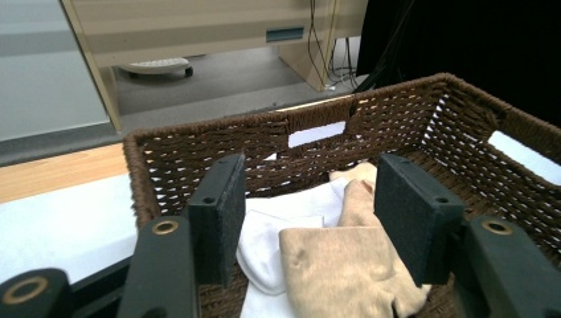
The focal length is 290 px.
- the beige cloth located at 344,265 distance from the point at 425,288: 78 millimeters
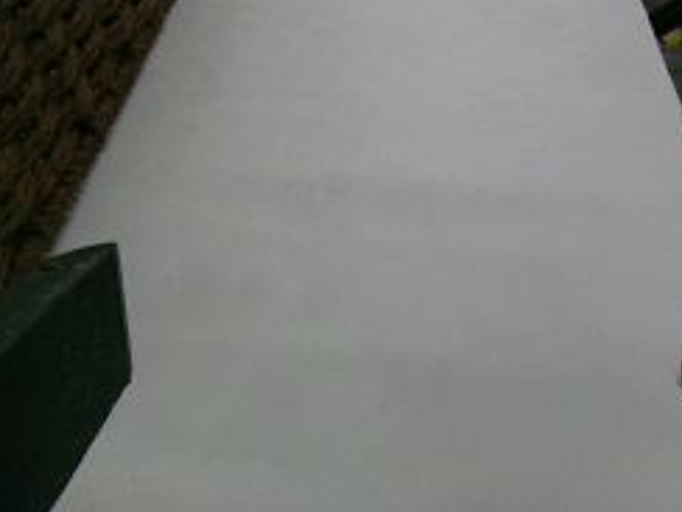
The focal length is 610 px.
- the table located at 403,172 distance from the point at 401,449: 91 millimeters
